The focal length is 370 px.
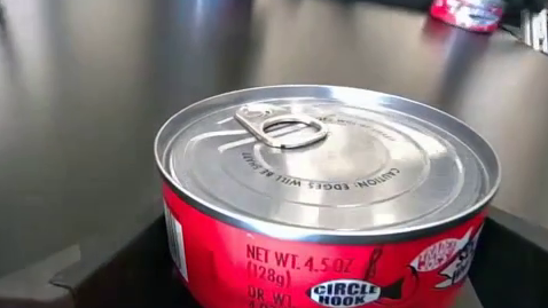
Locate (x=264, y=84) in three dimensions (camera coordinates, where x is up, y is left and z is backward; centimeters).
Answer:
(4.2, 0.6, -22.5)

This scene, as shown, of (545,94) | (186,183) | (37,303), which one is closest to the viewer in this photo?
(37,303)

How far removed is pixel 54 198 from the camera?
0.416ft

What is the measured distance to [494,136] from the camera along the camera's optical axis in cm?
22.3

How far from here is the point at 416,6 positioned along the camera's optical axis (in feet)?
1.587

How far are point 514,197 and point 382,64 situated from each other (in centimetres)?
15.0

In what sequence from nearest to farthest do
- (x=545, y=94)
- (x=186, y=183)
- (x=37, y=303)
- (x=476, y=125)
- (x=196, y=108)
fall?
(x=37, y=303) → (x=186, y=183) → (x=196, y=108) → (x=476, y=125) → (x=545, y=94)

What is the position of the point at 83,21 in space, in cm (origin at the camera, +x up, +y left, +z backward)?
(9.1, 13.0, -25.4)

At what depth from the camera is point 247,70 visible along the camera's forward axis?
23.8 centimetres

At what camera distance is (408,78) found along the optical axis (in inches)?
10.88

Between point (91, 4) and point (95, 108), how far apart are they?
15.7 centimetres

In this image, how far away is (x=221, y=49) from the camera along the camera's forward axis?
25.7cm

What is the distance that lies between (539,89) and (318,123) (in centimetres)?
30.1

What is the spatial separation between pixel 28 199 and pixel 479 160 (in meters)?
0.137

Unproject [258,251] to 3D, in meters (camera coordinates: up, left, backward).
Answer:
(-0.018, 0.003, -0.068)

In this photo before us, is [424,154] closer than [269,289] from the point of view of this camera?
No

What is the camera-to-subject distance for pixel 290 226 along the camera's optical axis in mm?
66

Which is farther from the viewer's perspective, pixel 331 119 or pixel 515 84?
pixel 515 84

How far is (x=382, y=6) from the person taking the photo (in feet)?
1.495

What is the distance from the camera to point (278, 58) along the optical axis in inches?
10.27

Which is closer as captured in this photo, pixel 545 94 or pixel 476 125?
pixel 476 125

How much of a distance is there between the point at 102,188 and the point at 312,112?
8.0 cm

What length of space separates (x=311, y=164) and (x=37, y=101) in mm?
145
